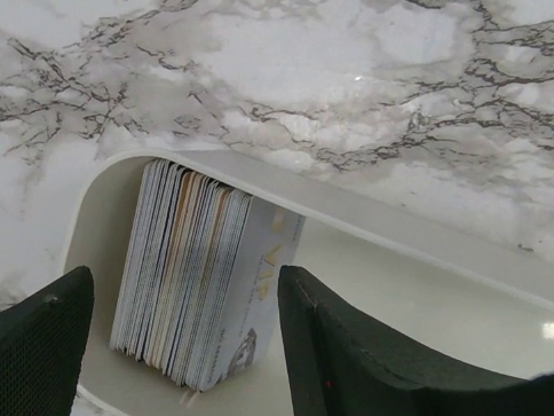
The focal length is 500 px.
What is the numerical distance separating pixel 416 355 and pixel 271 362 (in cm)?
17.1

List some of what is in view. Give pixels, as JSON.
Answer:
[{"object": "white tray", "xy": [429, 248]}]

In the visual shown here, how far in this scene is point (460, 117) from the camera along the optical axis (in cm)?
22.0

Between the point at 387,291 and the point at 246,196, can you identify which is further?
the point at 387,291

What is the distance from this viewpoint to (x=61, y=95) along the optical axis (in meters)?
0.26

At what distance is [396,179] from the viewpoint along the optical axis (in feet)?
0.75

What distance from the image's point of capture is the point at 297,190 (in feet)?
0.63

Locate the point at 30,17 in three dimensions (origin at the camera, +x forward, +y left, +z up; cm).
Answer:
(25.5, 13.4, 10.4)

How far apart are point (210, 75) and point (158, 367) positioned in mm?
137

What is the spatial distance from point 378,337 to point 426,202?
0.14 meters

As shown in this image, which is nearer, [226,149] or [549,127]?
[549,127]

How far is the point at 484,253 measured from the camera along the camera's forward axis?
7.94 inches

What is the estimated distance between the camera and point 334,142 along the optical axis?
0.23 meters

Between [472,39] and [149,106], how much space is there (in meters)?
0.15

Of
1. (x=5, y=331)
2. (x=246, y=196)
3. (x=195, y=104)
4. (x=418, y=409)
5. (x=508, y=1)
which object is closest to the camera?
(x=418, y=409)

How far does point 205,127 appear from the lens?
24.2cm

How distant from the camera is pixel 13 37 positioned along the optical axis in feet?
0.85

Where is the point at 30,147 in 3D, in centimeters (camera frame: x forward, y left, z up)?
(26.4, 13.9, 3.4)
